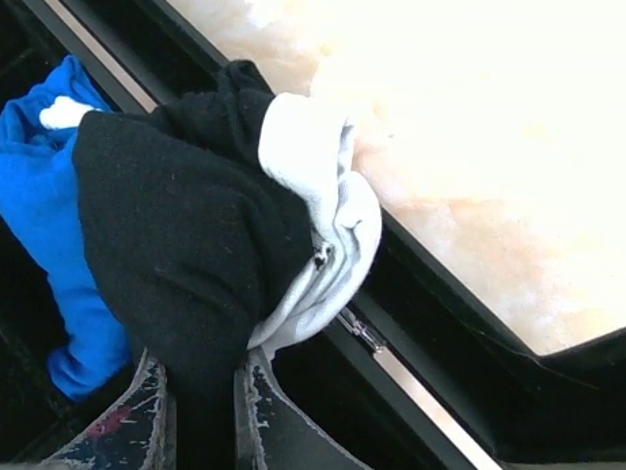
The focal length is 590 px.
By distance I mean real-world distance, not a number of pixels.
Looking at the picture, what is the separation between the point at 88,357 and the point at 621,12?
260 mm

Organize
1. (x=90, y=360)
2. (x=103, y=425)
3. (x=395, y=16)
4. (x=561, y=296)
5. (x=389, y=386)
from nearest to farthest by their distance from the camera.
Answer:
(x=103, y=425) → (x=389, y=386) → (x=90, y=360) → (x=561, y=296) → (x=395, y=16)

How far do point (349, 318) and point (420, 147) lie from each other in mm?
121

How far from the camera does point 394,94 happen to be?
264 millimetres

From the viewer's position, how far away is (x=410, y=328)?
0.485 feet

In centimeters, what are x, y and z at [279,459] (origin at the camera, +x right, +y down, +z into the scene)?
(-0.5, 3.0, 7.6)

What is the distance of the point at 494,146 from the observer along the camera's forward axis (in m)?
0.255

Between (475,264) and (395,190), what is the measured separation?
0.043m

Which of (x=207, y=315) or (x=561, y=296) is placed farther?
(x=561, y=296)

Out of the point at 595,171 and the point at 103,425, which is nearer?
the point at 103,425

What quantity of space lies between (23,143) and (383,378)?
0.383 feet

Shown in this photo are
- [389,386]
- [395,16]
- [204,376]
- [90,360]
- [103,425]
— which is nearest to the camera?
[103,425]

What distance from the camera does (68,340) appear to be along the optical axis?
0.590 ft

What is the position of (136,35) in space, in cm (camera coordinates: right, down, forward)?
(-5.3, -6.0, 17.5)

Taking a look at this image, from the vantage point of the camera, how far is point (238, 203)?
12.4 cm

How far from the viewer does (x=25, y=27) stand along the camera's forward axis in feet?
0.687

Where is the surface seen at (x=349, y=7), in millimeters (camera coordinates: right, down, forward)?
(16, -103, 279)

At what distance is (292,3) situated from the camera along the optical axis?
0.920 ft

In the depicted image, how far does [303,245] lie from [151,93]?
77 mm

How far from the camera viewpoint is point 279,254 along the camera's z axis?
0.420ft

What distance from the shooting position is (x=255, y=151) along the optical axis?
13.4 centimetres

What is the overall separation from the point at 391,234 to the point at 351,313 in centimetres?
2.4

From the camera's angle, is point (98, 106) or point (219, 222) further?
point (98, 106)
